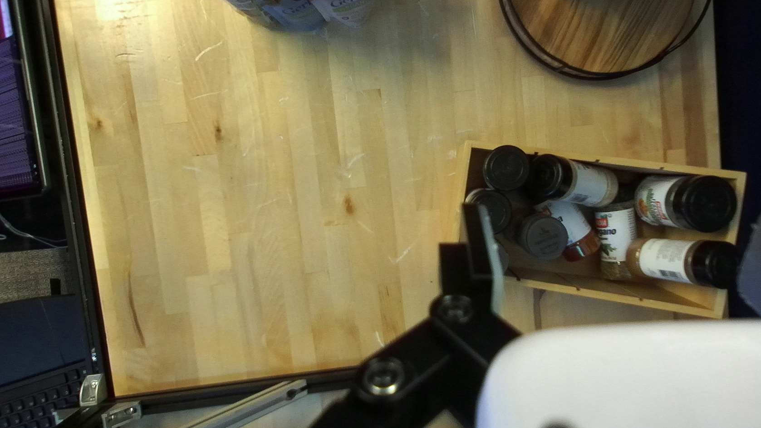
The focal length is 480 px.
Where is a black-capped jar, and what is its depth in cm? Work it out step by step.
Location: (682, 201)
Edge pixels: (635, 203), (736, 203)
Apparent span = 736 - 635 = 101 px
Real span ≈ 10.0 cm
Distance = focal length · real span / apparent span = 480 · 10.0 / 101 = 47.5 cm
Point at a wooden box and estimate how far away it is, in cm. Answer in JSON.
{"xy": [564, 276], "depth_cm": 55.5}
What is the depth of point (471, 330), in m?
0.107
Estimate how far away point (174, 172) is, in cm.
56.0
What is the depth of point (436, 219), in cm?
58.0
